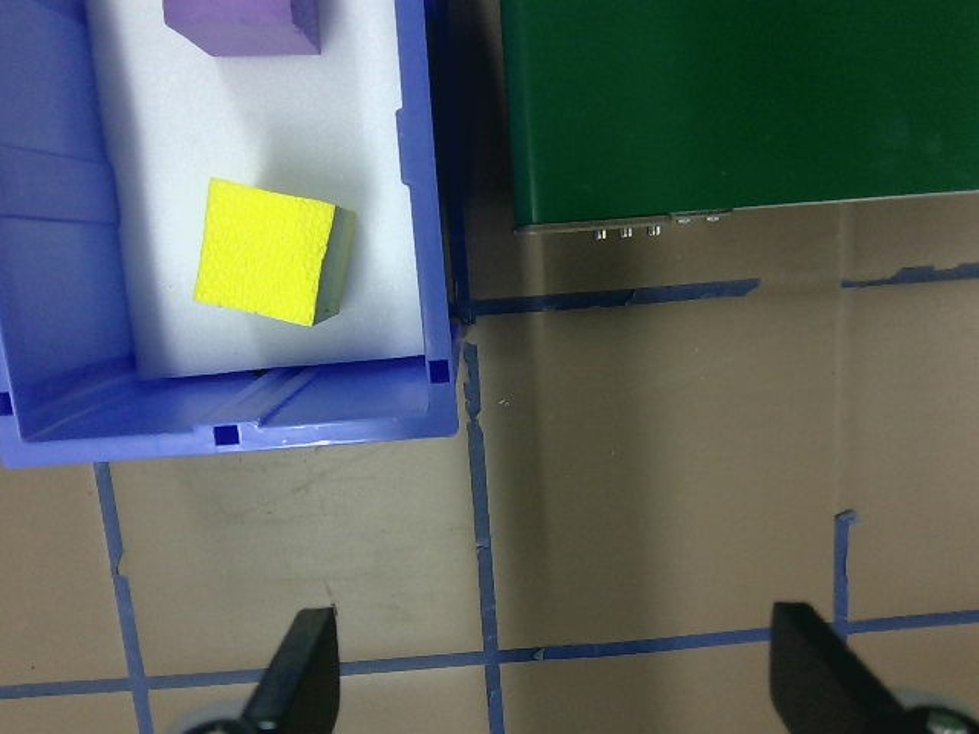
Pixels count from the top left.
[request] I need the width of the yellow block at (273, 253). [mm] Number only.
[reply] 59
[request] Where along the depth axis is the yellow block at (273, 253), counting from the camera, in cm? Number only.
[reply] 34.2
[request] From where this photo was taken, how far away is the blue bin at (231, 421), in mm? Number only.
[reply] 308
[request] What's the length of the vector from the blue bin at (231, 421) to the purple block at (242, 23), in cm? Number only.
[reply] 18.5
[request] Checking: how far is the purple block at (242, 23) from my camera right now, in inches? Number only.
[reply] 13.0
